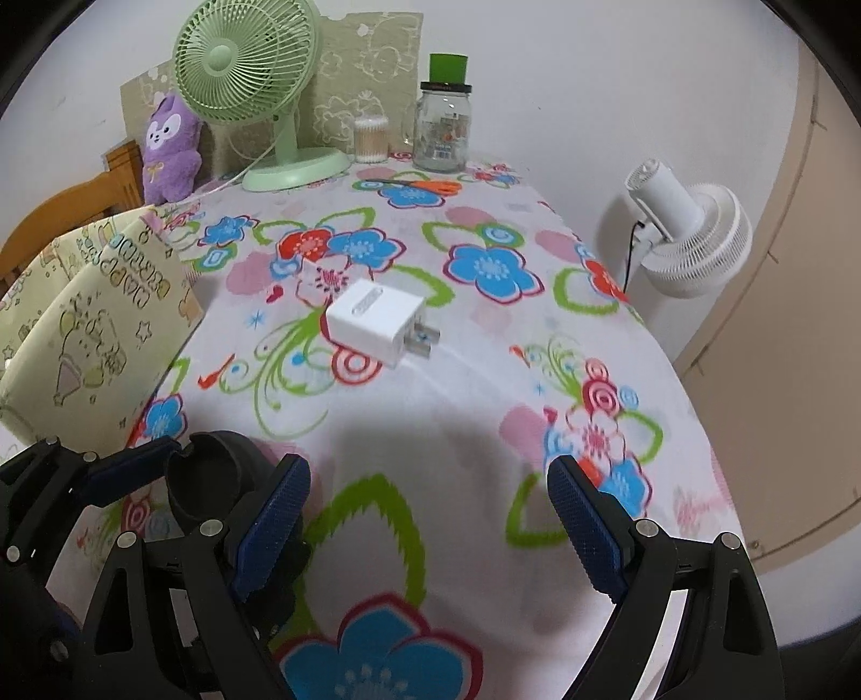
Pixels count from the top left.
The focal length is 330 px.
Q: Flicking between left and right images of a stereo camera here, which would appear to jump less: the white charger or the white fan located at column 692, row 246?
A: the white fan
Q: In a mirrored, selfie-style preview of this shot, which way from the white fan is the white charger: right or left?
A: right
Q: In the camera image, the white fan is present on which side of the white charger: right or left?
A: right
